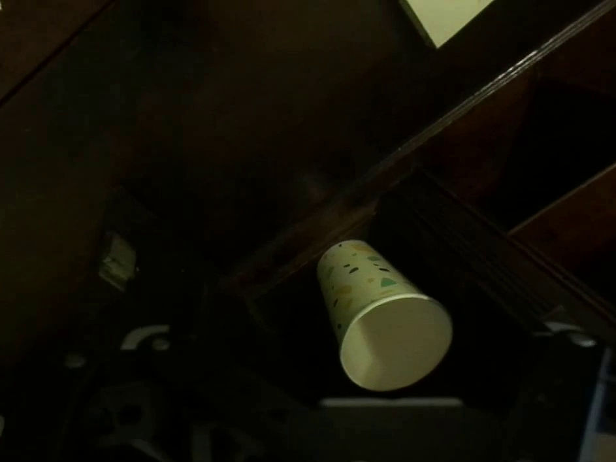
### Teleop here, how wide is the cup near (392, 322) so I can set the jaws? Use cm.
about 7.6 centimetres

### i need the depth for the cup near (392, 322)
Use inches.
about 13.6 inches

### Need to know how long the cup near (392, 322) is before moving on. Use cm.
about 11.9 centimetres

